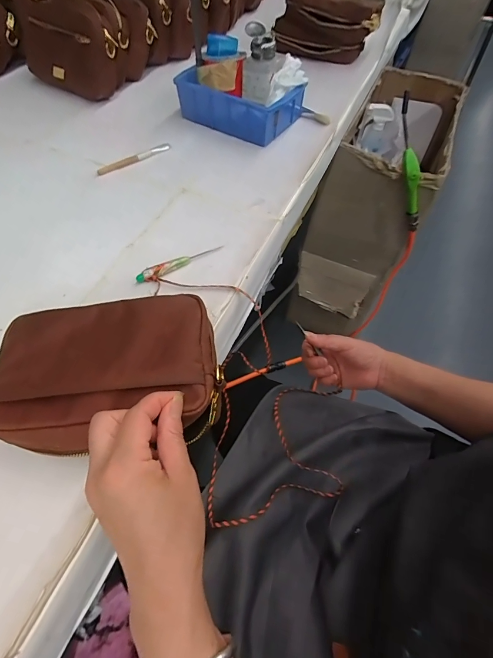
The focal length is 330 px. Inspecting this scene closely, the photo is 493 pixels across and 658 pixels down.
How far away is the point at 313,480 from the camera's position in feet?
1.463

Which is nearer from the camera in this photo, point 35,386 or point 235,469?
point 35,386

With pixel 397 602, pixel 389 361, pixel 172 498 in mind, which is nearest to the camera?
pixel 172 498

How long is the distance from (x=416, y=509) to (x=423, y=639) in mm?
98

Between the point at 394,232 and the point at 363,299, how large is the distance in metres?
0.223

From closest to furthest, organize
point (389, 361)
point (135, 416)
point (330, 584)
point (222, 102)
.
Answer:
point (135, 416)
point (330, 584)
point (389, 361)
point (222, 102)

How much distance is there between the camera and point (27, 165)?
1.800 feet

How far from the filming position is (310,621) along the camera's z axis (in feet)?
1.189

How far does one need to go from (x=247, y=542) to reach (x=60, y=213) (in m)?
0.519

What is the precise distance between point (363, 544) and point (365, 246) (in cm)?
70.5

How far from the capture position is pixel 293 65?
0.556 meters

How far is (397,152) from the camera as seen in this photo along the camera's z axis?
853mm

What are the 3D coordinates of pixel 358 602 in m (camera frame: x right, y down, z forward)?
(0.108, 0.263, 0.320)

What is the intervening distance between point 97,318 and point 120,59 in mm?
641

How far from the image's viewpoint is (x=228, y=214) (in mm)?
478

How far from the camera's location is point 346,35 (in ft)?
2.362

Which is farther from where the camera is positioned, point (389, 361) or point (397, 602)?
point (389, 361)

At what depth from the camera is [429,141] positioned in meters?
0.985

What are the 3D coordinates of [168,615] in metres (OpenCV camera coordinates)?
(-0.045, 0.165, 0.191)

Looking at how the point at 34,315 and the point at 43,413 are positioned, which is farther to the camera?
the point at 34,315

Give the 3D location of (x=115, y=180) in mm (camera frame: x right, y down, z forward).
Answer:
(-207, -233, 525)

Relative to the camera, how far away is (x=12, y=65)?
2.369 feet

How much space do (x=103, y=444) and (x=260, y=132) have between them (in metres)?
0.532
